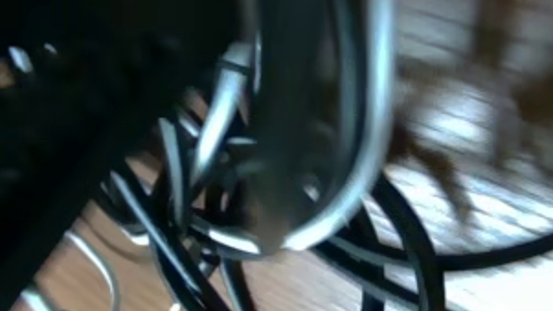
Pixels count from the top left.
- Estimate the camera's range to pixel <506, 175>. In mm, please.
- Around 115 millimeters.
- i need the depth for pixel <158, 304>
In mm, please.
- 214 millimeters, roughly.
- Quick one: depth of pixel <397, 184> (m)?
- Estimated at 0.131 meters.
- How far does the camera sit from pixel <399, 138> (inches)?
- About 5.0 inches.
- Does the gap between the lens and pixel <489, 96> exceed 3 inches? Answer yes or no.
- Yes.
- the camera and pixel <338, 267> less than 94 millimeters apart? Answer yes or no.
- No.
